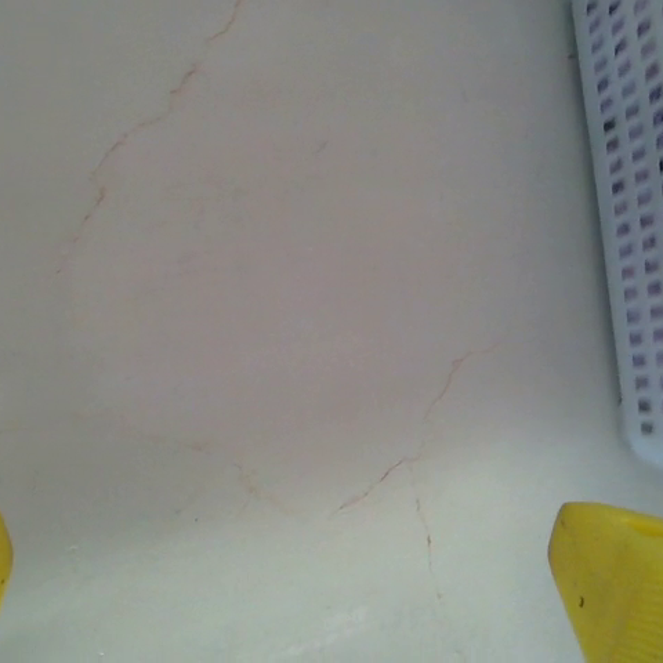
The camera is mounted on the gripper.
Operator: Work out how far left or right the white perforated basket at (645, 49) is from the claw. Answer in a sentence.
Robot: The left-right offset of the white perforated basket at (645, 49) with respect to the end effector is 6.5 in right.
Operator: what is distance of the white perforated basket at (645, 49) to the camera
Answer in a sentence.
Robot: From the lens, the white perforated basket at (645, 49) is about 9.5 in away.
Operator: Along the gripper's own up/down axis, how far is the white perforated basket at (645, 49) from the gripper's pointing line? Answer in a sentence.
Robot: Measured in the wrist cam image, the white perforated basket at (645, 49)'s vertical distance from the end effector's aim line is 3.2 in up.
